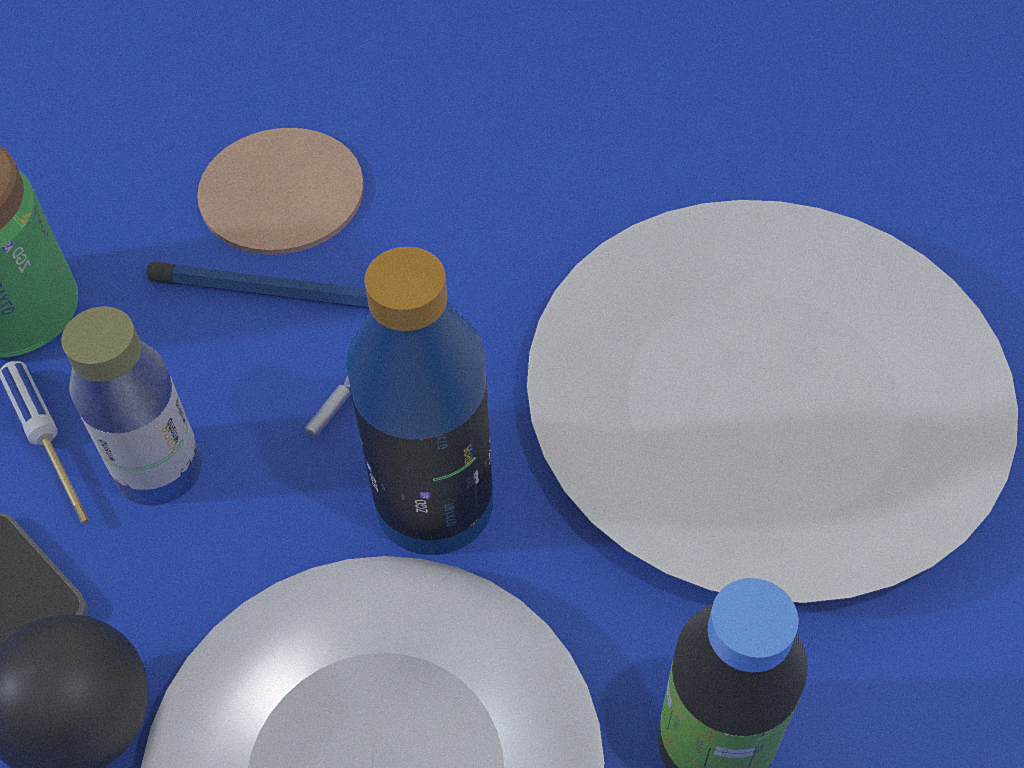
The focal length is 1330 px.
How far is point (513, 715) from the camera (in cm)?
56.4
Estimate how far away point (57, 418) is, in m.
0.664
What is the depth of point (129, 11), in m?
0.837
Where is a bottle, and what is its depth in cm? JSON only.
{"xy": [734, 680], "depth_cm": 47.0}
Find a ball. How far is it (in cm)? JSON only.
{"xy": [69, 694], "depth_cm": 51.5}
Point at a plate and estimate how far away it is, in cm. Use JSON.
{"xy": [772, 399], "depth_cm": 65.8}
